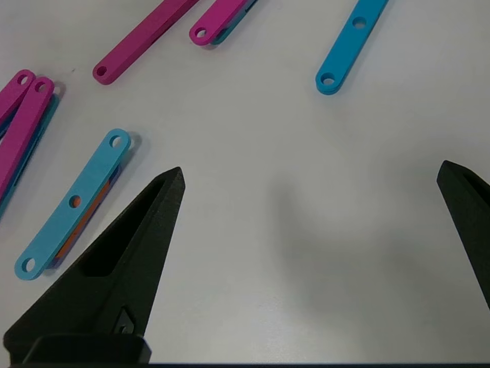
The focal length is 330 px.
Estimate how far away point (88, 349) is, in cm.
6.1
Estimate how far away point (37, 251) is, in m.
0.221
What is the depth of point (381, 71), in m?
0.231
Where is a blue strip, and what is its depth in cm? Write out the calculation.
Location: (352, 39)
Opposite edges: (338, 37), (360, 50)
Apparent size = √((360 - 338)² + (50 - 37)²) = 26 px
Real size ≈ 1.9 cm
Depth = focal length × real size / apparent size = 330 × 1.9 / 26 = 24.1 cm
